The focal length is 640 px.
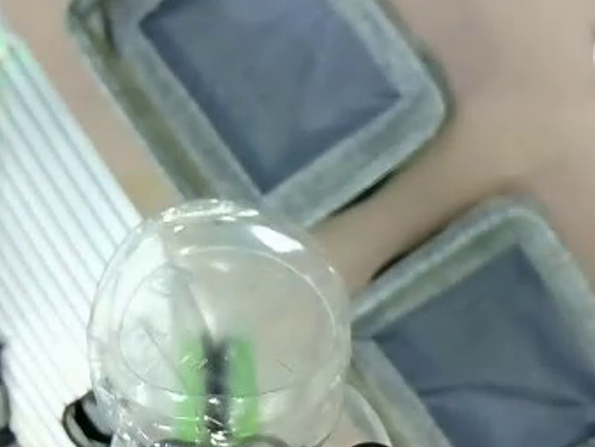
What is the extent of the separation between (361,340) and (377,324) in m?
0.021

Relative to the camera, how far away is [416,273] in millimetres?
495

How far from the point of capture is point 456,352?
54.9 cm

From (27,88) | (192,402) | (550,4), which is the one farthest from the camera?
(27,88)

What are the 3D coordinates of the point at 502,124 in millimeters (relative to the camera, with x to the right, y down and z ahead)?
(175, -83, 528)

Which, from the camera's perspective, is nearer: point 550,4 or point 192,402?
point 192,402

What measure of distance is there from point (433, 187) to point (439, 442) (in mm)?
230

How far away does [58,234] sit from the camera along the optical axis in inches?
32.32

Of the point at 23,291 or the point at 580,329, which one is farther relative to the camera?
the point at 23,291

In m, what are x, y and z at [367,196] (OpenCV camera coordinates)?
(0.061, -0.024, 0.563)

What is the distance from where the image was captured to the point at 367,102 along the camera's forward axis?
54.8 centimetres

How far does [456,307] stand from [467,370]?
58 mm

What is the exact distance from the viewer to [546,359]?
1.727 feet

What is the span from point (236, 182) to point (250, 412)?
496mm

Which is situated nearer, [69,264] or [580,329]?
[580,329]

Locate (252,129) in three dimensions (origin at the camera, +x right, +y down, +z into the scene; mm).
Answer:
(-40, -85, 580)

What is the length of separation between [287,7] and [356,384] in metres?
0.343

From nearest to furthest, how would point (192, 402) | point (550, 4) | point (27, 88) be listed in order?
1. point (192, 402)
2. point (550, 4)
3. point (27, 88)

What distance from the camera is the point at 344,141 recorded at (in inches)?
21.94

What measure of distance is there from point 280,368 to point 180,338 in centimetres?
1.7

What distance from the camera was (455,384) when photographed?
552mm

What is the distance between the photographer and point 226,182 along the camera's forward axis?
0.592m

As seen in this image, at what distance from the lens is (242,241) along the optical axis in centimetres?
11.5
